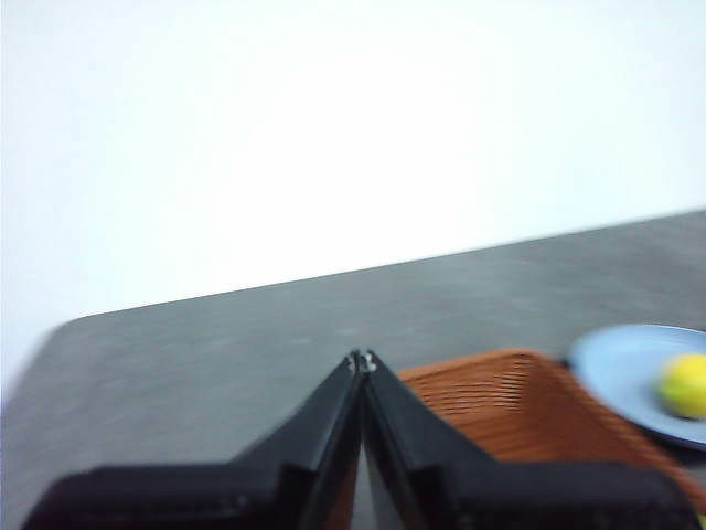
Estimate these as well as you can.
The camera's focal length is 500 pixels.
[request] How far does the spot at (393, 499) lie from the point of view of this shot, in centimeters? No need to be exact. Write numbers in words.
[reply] nine centimetres
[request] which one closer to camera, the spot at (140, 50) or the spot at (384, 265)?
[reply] the spot at (140, 50)
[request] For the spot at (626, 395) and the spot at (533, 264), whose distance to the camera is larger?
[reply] the spot at (533, 264)
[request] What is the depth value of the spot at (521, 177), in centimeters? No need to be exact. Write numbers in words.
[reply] eighty-six centimetres
